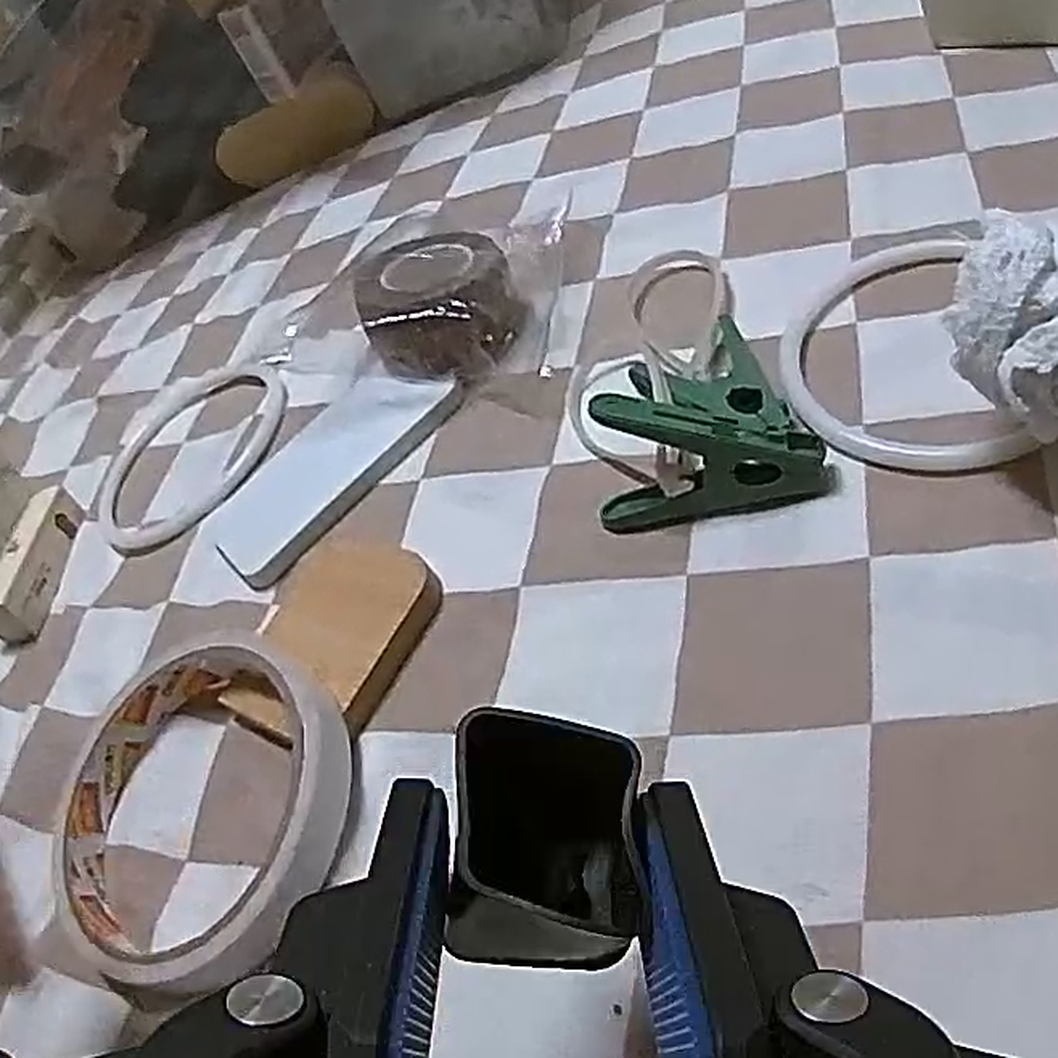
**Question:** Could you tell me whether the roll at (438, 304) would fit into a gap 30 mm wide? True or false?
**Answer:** false

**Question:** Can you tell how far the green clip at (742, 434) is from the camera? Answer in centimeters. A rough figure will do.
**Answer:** approx. 21 cm

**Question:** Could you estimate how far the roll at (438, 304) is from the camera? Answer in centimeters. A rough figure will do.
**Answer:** approx. 27 cm

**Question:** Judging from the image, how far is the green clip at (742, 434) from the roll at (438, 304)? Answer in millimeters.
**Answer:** approx. 106 mm

